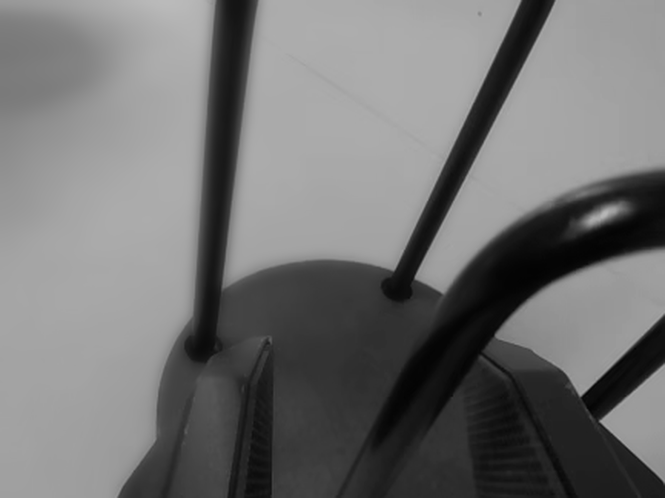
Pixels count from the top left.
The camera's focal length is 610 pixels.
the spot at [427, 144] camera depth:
0.272 m
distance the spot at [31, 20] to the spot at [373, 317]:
0.214 m
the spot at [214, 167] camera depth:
0.111 m
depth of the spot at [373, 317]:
0.189 m
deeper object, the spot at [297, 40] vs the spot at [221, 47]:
The spot at [297, 40]
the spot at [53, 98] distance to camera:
0.243 m
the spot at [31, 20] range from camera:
0.273 m
